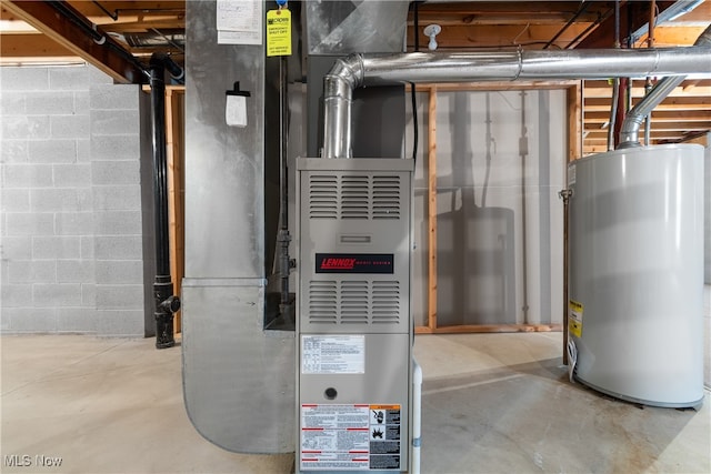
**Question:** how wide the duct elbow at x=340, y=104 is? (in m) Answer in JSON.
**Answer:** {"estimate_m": 0.11}

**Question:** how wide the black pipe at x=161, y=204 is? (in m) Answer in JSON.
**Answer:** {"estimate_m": 0.08}

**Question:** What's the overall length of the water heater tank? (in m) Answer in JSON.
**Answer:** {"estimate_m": 1.33}

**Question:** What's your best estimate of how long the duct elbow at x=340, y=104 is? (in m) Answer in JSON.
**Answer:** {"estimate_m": 0.40}

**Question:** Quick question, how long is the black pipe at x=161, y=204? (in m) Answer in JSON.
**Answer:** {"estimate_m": 2.19}

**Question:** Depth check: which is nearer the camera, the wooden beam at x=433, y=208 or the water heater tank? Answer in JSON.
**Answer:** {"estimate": "water heater tank"}

